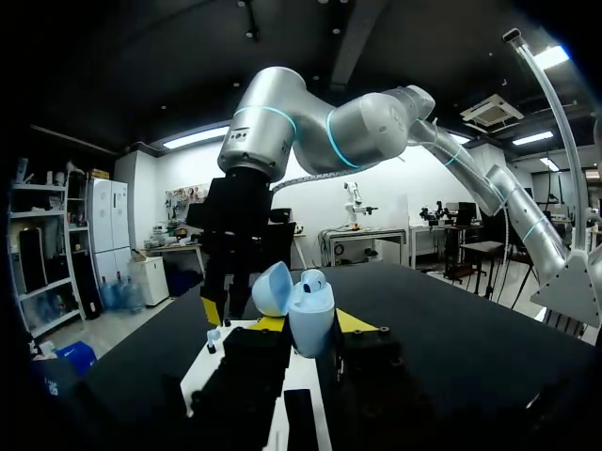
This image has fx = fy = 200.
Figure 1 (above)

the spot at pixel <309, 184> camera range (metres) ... 3.06
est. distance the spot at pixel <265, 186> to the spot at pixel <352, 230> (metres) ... 2.37
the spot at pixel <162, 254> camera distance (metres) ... 2.69
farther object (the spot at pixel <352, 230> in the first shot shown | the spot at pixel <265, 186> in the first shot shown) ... spot at pixel <352, 230> in the first shot shown
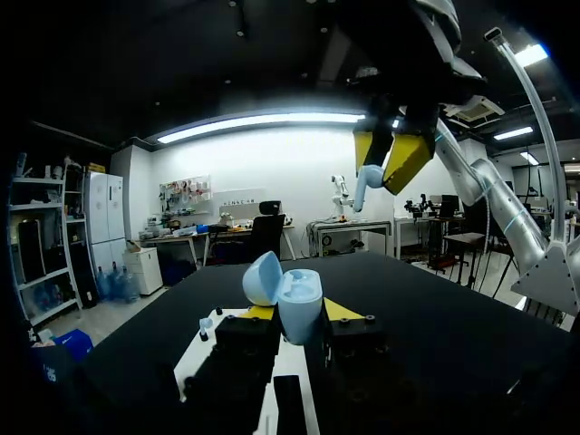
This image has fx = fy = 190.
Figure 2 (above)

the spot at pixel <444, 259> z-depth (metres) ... 2.39
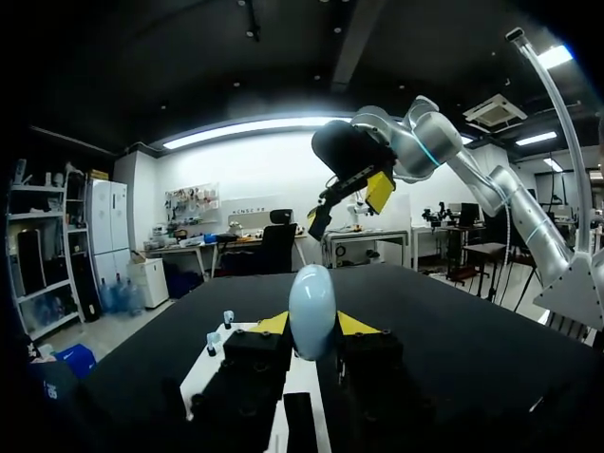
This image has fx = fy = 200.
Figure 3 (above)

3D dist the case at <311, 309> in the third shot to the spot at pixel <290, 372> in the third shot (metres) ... 0.16
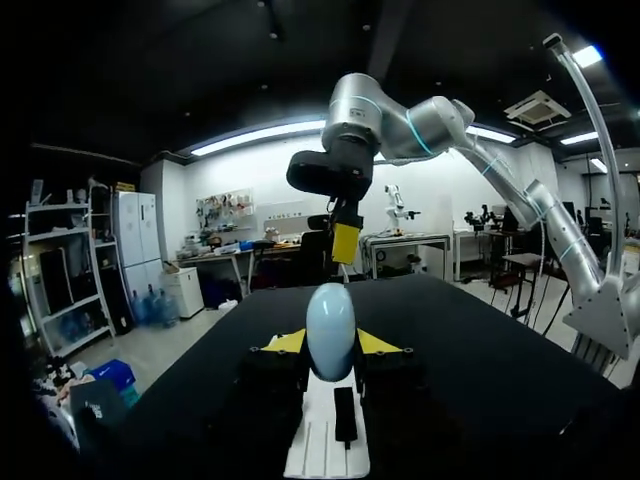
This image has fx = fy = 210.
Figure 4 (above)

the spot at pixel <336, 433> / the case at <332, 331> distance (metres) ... 0.15
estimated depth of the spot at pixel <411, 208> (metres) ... 3.05
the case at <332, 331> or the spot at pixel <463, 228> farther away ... spot at pixel <463, 228>
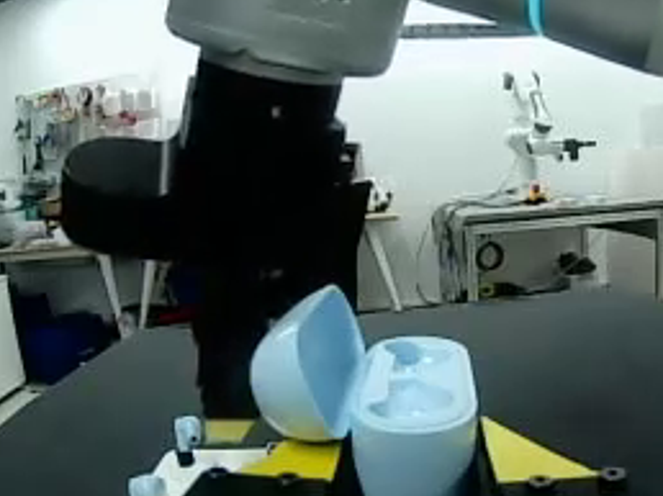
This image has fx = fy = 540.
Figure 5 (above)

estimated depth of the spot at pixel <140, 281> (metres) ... 3.03
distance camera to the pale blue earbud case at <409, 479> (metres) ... 0.10
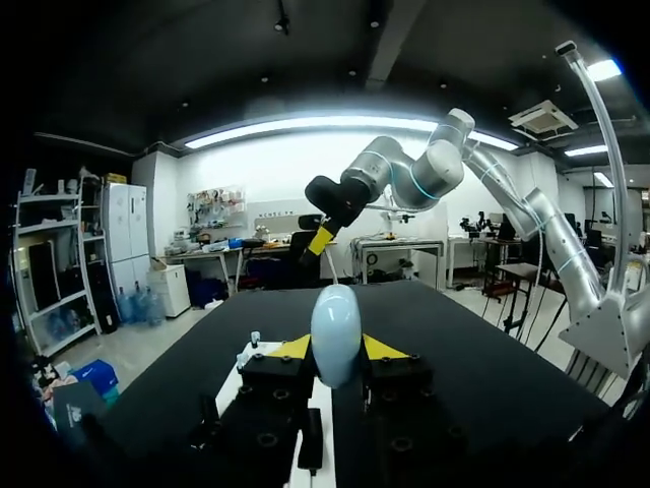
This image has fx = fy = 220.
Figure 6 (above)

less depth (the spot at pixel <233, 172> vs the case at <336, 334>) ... case at <336, 334>
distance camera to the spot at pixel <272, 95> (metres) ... 2.35
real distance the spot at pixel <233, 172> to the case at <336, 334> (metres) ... 3.65
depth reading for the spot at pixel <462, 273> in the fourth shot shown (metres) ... 3.07
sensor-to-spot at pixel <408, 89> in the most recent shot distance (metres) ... 2.38
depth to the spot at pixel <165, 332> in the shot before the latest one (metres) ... 0.70
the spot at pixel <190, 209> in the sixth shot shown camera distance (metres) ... 3.01
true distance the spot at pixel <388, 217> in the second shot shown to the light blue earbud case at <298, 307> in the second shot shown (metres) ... 3.01
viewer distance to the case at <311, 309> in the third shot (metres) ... 0.09
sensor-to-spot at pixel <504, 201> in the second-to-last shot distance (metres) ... 2.53
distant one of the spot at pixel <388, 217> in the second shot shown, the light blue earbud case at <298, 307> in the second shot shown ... spot at pixel <388, 217> in the second shot shown
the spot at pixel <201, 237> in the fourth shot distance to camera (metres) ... 3.14
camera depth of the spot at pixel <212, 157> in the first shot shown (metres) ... 2.95
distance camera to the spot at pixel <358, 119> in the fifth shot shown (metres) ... 3.03
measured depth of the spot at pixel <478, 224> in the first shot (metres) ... 2.24
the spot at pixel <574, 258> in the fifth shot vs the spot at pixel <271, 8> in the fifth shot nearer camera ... spot at pixel <271, 8> in the fifth shot
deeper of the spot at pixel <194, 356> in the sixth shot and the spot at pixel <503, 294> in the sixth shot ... spot at pixel <503, 294> in the sixth shot
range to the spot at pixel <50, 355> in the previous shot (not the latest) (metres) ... 2.66
